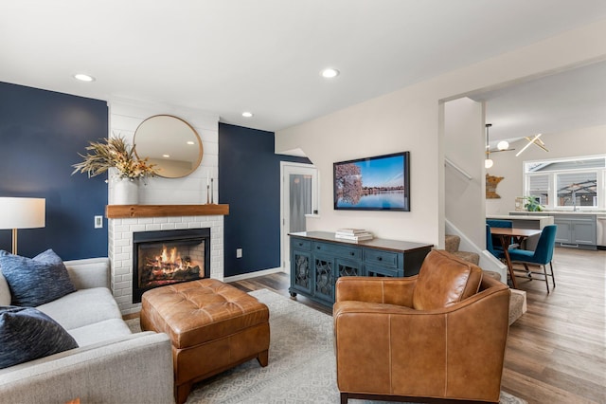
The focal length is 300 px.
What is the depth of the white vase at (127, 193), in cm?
314.6
